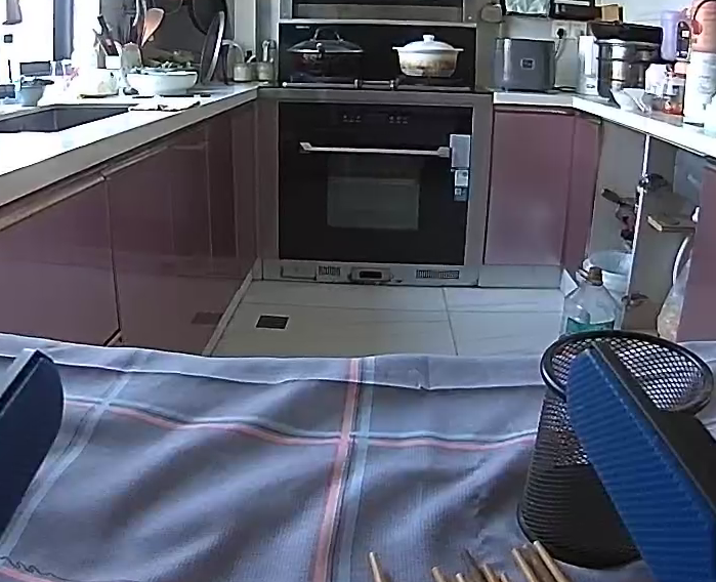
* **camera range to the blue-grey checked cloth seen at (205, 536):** 11.8 inches
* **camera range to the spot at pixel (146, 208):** 50.0 inches
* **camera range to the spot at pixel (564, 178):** 94.2 inches
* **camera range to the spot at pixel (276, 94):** 91.3 inches
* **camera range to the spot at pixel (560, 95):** 91.2 inches
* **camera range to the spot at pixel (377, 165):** 95.1 inches
